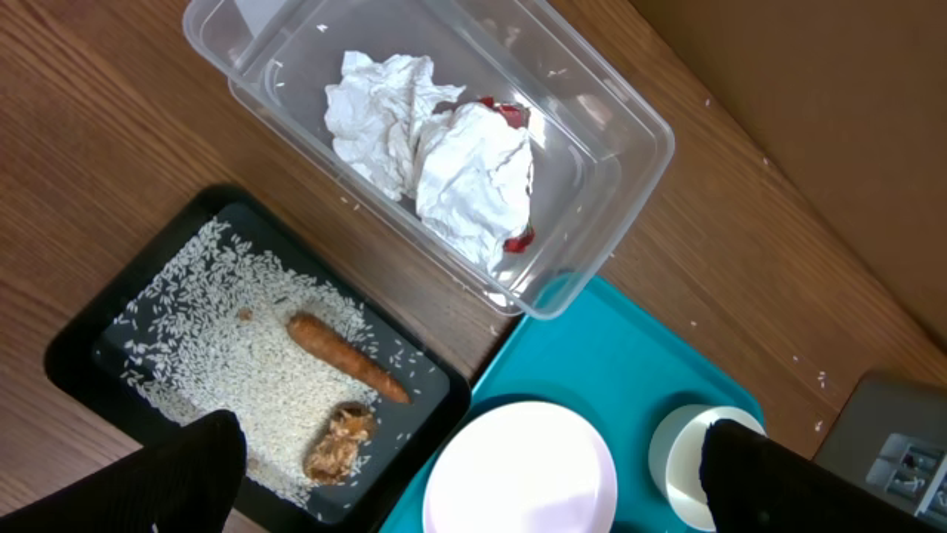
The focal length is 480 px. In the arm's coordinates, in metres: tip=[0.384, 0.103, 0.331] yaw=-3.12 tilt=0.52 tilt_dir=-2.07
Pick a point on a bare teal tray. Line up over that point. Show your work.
Bare teal tray: at (597, 361)
Where the gripper would land: (369, 303)
Gap right in the image ≈ 0.220 m
Gap up in the image ≈ -0.061 m
Image right, in the arm's axes = (cos(yaw), sin(yaw)) = (cos(-3.12), sin(-3.12)) = (-1.000, -0.022)
Image up, in the arm's axes = (-sin(yaw), cos(yaw)) = (0.022, -1.000)
Move = gap right · image right + gap up · image up = 0.220 · (-1.000, -0.022) + (-0.061) · (0.022, -1.000) = (-0.221, 0.056) m
Goal = tip + move = (0.384, 0.103) + (-0.221, 0.056) = (0.163, 0.159) m
Distance to move = √((-0.221)² + 0.056²) = 0.228 m
Lined up to begin with (within 0.02 m)? 0.228 ≥ 0.02, so no
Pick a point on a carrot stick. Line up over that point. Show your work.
Carrot stick: at (314, 335)
Where the gripper would land: (369, 303)
Gap right in the image ≈ -0.044 m
Gap up in the image ≈ -0.023 m
Image right, in the arm's axes = (cos(yaw), sin(yaw)) = (cos(-3.12), sin(-3.12)) = (-1.000, -0.022)
Image up, in the arm's axes = (-sin(yaw), cos(yaw)) = (0.022, -1.000)
Move = gap right · image right + gap up · image up = -0.044 · (-1.000, -0.022) + (-0.023) · (0.022, -1.000) = (0.043, 0.024) m
Goal = tip + move = (0.384, 0.103) + (0.043, 0.024) = (0.427, 0.127) m
Distance to move = √(0.043² + 0.024²) = 0.049 m
Lined up to begin with (within 0.02 m)? 0.049 ≥ 0.02, so no
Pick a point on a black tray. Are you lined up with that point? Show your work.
Black tray: at (83, 354)
Where the gripper would land: (369, 303)
Gap right in the image ≈ -0.213 m
Gap up in the image ≈ -0.035 m
Image right, in the arm's axes = (cos(yaw), sin(yaw)) = (cos(-3.12), sin(-3.12)) = (-1.000, -0.022)
Image up, in the arm's axes = (-sin(yaw), cos(yaw)) = (0.022, -1.000)
Move = gap right · image right + gap up · image up = -0.213 · (-1.000, -0.022) + (-0.035) · (0.022, -1.000) = (0.212, 0.040) m
Goal = tip + move = (0.384, 0.103) + (0.212, 0.040) = (0.596, 0.143) m
Distance to move = √(0.212² + 0.040²) = 0.216 m
Lined up (within 0.02 m)? 0.216 ≥ 0.02, so no
